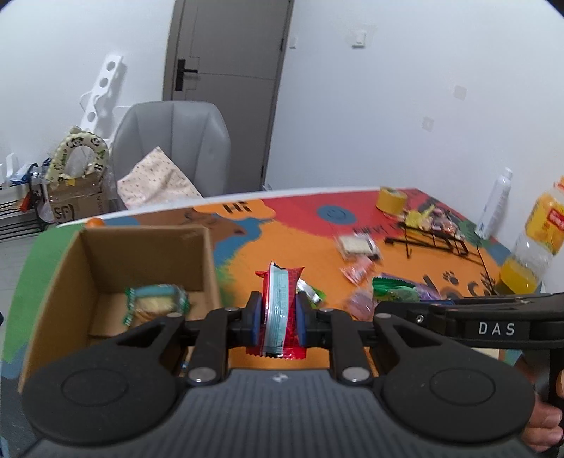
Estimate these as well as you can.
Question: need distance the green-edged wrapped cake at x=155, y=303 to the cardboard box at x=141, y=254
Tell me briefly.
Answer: Looks like 5.9 cm.

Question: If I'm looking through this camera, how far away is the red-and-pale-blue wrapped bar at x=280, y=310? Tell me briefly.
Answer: 14.1 cm or so.

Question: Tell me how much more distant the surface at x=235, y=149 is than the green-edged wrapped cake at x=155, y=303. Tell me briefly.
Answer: Around 174.7 cm, I think.

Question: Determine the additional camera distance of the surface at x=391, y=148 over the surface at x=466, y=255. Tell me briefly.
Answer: Around 54.1 cm deeper.

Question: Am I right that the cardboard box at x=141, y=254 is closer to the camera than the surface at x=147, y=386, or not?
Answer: Nope

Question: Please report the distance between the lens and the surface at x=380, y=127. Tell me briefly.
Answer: Close to 109.7 cm.

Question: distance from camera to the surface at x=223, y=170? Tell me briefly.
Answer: 97.4 cm.

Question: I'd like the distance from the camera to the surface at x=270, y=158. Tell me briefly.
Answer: Maybe 214.0 cm.

